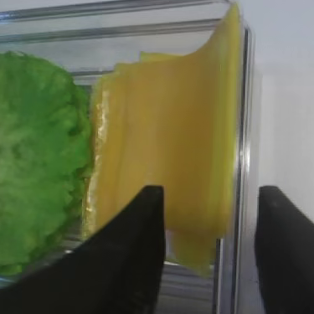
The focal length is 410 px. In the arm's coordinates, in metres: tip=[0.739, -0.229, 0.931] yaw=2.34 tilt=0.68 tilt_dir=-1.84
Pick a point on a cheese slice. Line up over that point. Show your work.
Cheese slice: at (171, 140)
Where the gripper would land: (223, 216)
Gap right in the image ≈ -0.038 m
Gap up in the image ≈ 0.034 m
Image right, in the arm's axes = (cos(yaw), sin(yaw)) = (cos(2.34), sin(2.34)) = (-0.696, 0.718)
Image up, in the arm's axes = (-sin(yaw), cos(yaw)) = (-0.718, -0.696)
Move = gap right × image right + gap up × image up = -0.038 × (-0.696, 0.718) + 0.034 × (-0.718, -0.696) = (0.002, -0.051) m
Target = tip + move = (0.739, -0.229) + (0.002, -0.051) = (0.741, -0.280) m
Distance to move = √(0.002² + (-0.051)²) = 0.051 m
Lined up before moving (within 0.02 m)? 0.051 ≥ 0.02, so no
